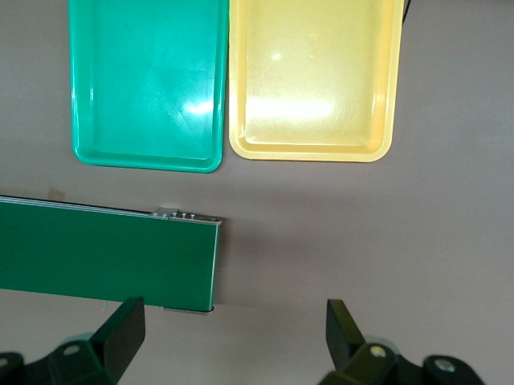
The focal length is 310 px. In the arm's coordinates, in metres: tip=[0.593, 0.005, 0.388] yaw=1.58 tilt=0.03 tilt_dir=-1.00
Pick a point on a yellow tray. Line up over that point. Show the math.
Yellow tray: at (313, 74)
Spot straight below the gripper: (256, 198)
Offset right in the image ≈ 0.098 m
Offset up in the image ≈ 0.209 m
Image right, in the arm's axes = (cos(yaw), sin(yaw)) = (cos(1.58), sin(1.58)) = (-0.009, 1.000)
Image up, in the arm's axes = (-sin(yaw), cos(yaw)) = (-1.000, -0.009)
Move = offset right * image right + offset up * image up = 0.098 * (-0.009, 1.000) + 0.209 * (-1.000, -0.009) = (-0.210, 0.096) m
Target = tip + move = (0.593, 0.005) + (-0.210, 0.096) = (0.383, 0.101) m
Distance to move = sqrt((-0.210)^2 + 0.096^2) = 0.231 m
Already lined up (within 0.02 m)? 0.231 >= 0.02, so no
